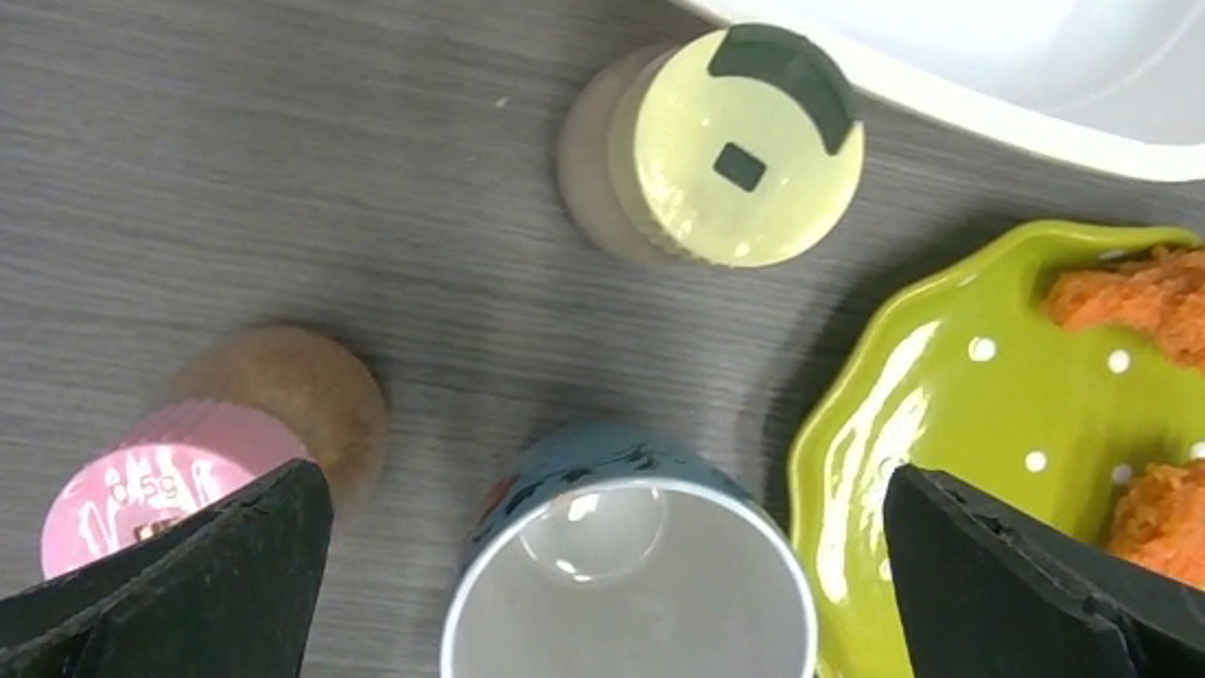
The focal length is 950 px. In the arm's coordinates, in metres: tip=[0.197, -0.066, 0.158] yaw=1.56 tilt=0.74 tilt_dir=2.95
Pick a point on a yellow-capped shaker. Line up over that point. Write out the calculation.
Yellow-capped shaker: pixel (711, 132)
Spot straight below the gripper: (546, 360)
Gap right in the image ≈ 0.023 m
Gap up in the image ≈ 0.058 m
Image right, in the arm's axes = (cos(yaw), sin(yaw)) = (cos(1.56), sin(1.56)) = (0.011, 1.000)
Image up, in the arm's axes = (-sin(yaw), cos(yaw)) = (-1.000, 0.011)
Move = gap right × image right + gap up × image up = 0.023 × (0.011, 1.000) + 0.058 × (-1.000, 0.011) = (-0.058, 0.024) m
Target = tip + move = (0.197, -0.066) + (-0.058, 0.024) = (0.139, -0.042) m
Distance to move = √((-0.058)² + 0.024²) = 0.063 m
Lined up to begin with (within 0.02 m)? 0.063 ≥ 0.02, so no
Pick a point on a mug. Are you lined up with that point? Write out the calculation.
Mug: pixel (628, 639)
Spot straight below the gripper: (546, 360)
Gap right in the image ≈ 0.019 m
Gap up in the image ≈ -0.074 m
Image right, in the arm's axes = (cos(yaw), sin(yaw)) = (cos(1.56), sin(1.56)) = (0.011, 1.000)
Image up, in the arm's axes = (-sin(yaw), cos(yaw)) = (-1.000, 0.011)
Move = gap right × image right + gap up × image up = 0.019 × (0.011, 1.000) + (-0.074) × (-1.000, 0.011) = (0.074, 0.018) m
Target = tip + move = (0.197, -0.066) + (0.074, 0.018) = (0.271, -0.048) m
Distance to move = √(0.074² + 0.018²) = 0.076 m
Lined up (within 0.02 m)? 0.076 ≥ 0.02, so no
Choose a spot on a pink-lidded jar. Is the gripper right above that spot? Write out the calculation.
Pink-lidded jar: pixel (261, 383)
Spot straight below the gripper: (546, 360)
Gap right in the image ≈ -0.077 m
Gap up in the image ≈ 0.001 m
Image right, in the arm's axes = (cos(yaw), sin(yaw)) = (cos(1.56), sin(1.56)) = (0.011, 1.000)
Image up, in the arm's axes = (-sin(yaw), cos(yaw)) = (-1.000, 0.011)
Move = gap right × image right + gap up × image up = -0.077 × (0.011, 1.000) + 0.001 × (-1.000, 0.011) = (-0.002, -0.077) m
Target = tip + move = (0.197, -0.066) + (-0.002, -0.077) = (0.195, -0.143) m
Distance to move = √((-0.002)² + (-0.077)²) = 0.077 m
Lined up (within 0.02 m)? 0.077 ≥ 0.02, so no
